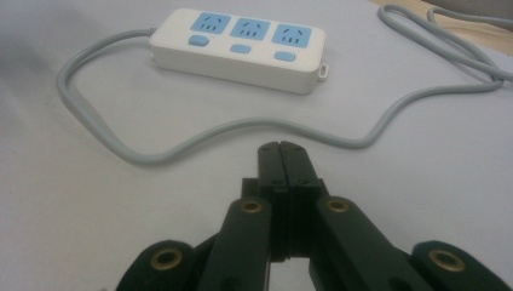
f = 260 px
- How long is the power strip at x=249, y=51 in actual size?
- Around 6.5 inches long.
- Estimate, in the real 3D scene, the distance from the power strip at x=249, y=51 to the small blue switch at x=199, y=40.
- Roughly 2.0 inches in a straight line.
